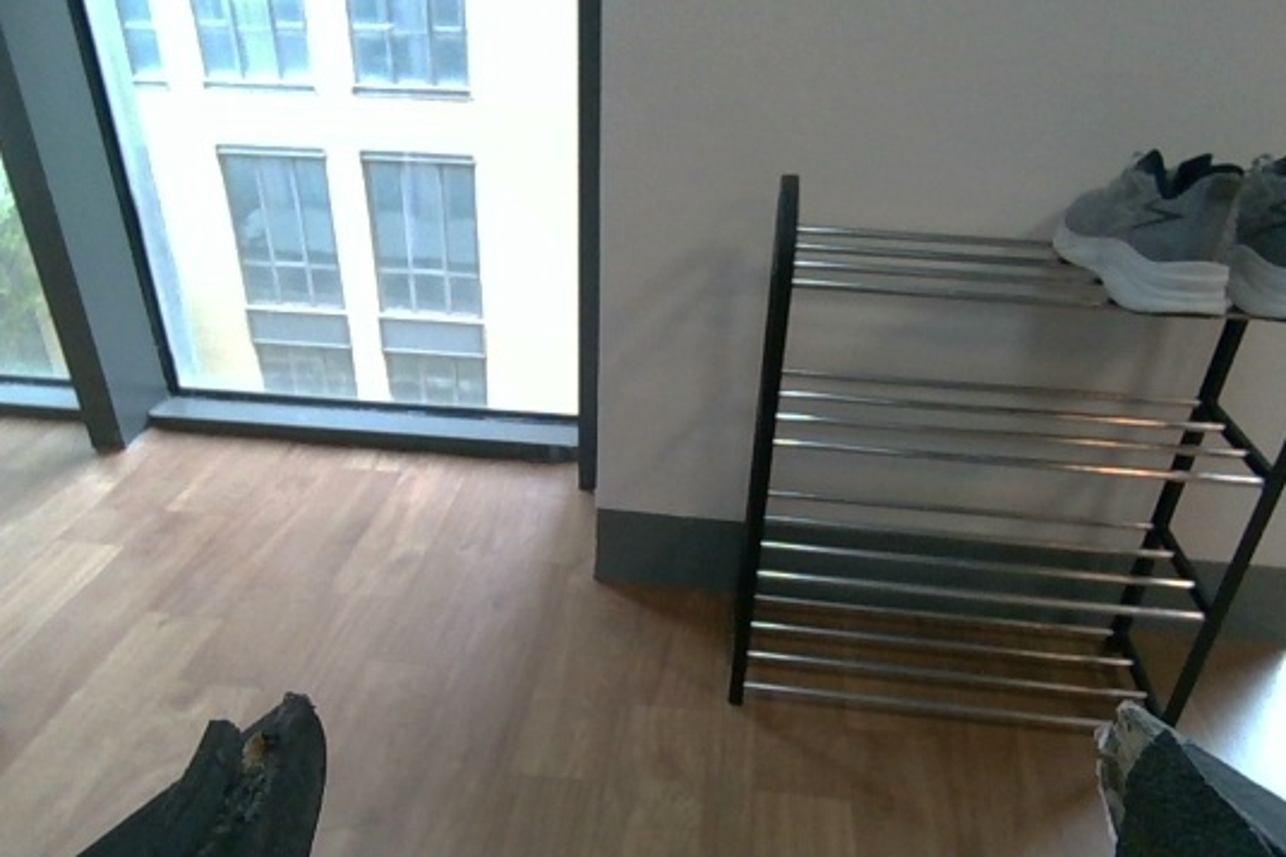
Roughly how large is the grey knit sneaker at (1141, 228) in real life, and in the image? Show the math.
Physical span ≈ 13.5 cm
Endpoints: (1063, 220), (1230, 239)
Span in the image = √((1230 − 1063)² + (239 − 220)²) = 168 px
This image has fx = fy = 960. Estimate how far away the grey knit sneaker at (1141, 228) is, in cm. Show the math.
Depth = focal length × physical span / span in the image = 960 × 13.5 / 168 = 77.1 cm
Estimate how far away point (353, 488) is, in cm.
146.1
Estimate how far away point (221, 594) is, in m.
1.247
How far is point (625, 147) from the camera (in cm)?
94.2
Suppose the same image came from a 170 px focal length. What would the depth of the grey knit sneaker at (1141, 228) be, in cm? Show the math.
Depth = focal length × physical span / span in the image = 170 × 13.5 / 168 = 13.7 cm
